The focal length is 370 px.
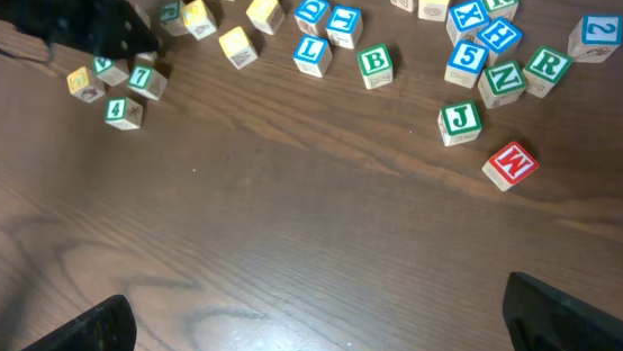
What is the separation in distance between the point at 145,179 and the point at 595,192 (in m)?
0.473

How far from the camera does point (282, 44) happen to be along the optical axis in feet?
1.449

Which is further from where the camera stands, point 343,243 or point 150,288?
point 150,288

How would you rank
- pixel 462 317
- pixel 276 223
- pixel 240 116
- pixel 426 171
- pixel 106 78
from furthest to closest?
1. pixel 106 78
2. pixel 240 116
3. pixel 276 223
4. pixel 426 171
5. pixel 462 317

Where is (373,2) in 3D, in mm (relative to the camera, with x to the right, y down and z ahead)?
(72, -200, 425)

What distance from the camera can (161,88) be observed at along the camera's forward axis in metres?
0.465

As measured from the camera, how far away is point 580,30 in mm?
334

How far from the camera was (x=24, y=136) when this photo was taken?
51.4cm

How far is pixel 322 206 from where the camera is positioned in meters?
0.383

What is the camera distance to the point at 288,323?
36.4 cm

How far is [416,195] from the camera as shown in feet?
1.190

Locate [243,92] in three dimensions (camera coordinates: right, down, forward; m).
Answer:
(-0.082, -0.099, 0.439)

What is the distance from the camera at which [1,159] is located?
0.515 m

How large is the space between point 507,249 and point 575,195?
77 mm

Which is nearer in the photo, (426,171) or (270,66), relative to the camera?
(426,171)

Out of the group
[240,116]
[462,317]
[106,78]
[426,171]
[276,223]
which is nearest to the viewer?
[462,317]

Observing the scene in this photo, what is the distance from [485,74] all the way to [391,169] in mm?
123

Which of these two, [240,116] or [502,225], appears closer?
[502,225]

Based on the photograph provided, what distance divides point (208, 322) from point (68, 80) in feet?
1.197

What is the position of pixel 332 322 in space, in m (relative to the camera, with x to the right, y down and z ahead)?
(0.020, 0.143, 0.354)

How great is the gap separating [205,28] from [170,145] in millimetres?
154

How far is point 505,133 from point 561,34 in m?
0.117

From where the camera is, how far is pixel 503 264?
1.083ft
